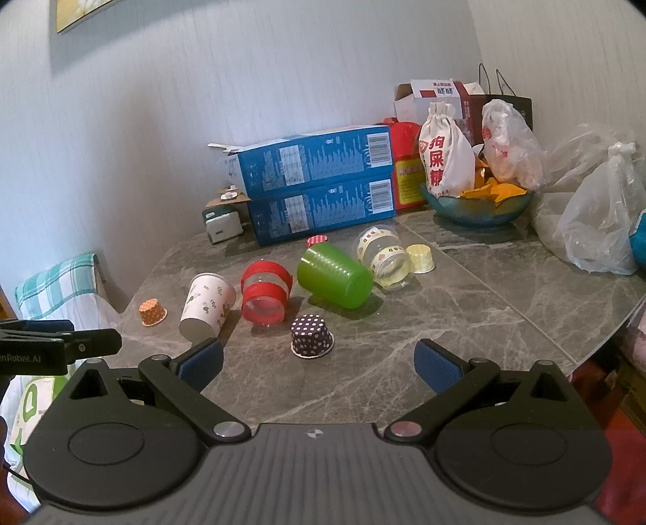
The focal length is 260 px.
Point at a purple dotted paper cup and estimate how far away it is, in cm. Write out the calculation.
Pixel: (312, 336)
Endpoints: (312, 314), (312, 358)
Span in pixels = 358 - 314 = 44 px
Actual span ~ 5.1 cm
Distance from the camera = focal length * actual span / span in pixels = 260 * 5.1 / 44 = 30.1 cm
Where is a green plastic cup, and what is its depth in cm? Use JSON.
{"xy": [334, 277], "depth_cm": 33.1}
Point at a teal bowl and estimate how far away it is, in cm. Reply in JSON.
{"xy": [481, 208], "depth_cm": 40.9}
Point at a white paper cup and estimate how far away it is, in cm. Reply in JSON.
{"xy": [207, 306], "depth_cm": 32.2}
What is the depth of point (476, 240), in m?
0.427
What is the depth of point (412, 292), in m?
0.346
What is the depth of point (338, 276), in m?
0.328
